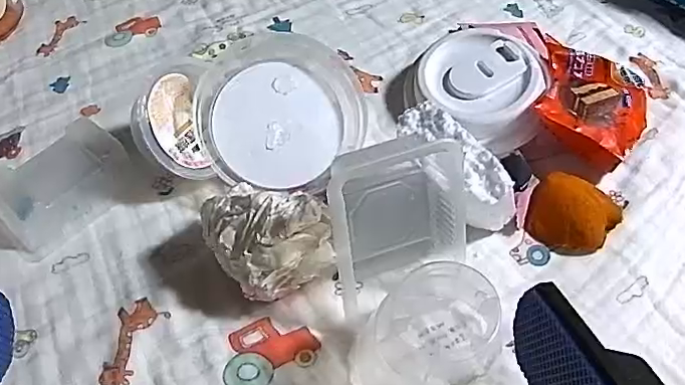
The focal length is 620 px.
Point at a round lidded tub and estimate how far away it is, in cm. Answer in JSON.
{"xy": [278, 126], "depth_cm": 34.8}
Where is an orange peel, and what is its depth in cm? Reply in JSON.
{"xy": [569, 215], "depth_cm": 28.3}
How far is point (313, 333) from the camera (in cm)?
27.2
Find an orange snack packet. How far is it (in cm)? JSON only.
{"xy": [591, 111], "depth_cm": 31.0}
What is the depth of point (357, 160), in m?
0.26
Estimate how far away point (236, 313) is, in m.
0.28
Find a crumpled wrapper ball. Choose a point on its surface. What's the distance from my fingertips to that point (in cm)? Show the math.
Where the fingertips would meet: at (256, 277), depth ≈ 13.1 cm
Crumpled wrapper ball: at (268, 241), depth ≈ 25.7 cm
Ahead = object depth - fingertip depth = 25.7 - 13.1 = 12.6 cm
Right of the fingertips ≈ 0.5 cm
Down from the fingertips ≈ 1.8 cm
Straight-line distance = √(ahead² + right² + down²) = √(12.6² + 0.5² + 1.8²) = 12.7 cm
